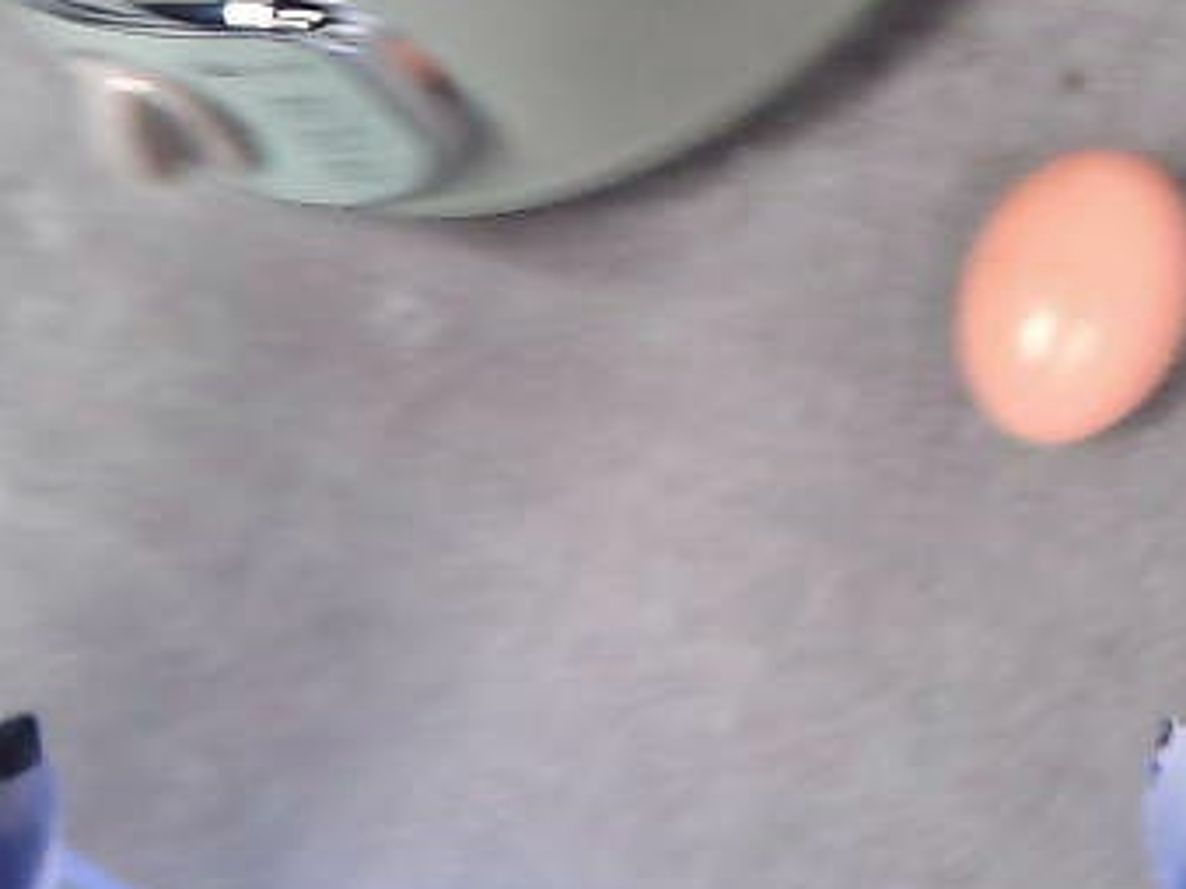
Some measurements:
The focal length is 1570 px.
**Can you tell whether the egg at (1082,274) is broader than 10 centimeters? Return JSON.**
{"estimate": false}

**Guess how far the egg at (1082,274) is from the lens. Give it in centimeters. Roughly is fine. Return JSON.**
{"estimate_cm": 30}

